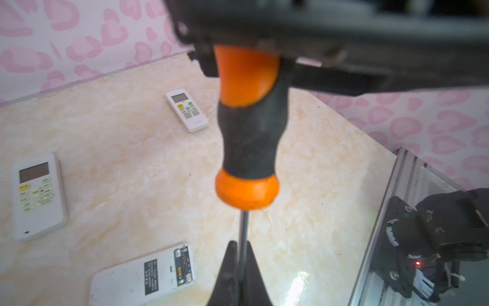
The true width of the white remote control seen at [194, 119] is 5 centimetres.
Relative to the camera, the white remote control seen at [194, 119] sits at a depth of 41 centimetres.
